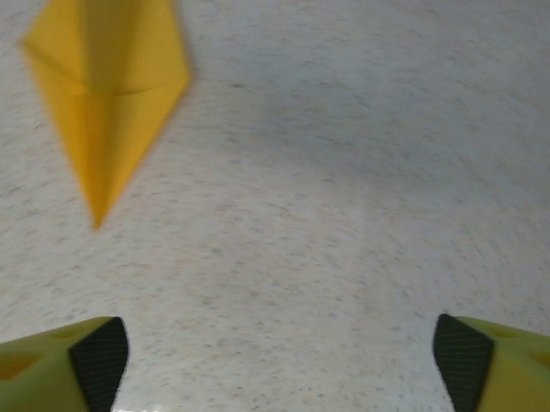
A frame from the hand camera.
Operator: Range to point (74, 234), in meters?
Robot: 0.238 m.
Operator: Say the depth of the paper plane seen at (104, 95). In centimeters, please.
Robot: 24.6 cm.
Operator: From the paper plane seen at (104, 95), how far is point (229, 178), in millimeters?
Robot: 110 mm.
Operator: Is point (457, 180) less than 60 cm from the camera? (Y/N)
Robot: Y.
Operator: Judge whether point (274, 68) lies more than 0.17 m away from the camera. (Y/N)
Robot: Y.
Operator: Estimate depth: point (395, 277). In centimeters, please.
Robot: 26.2 cm.
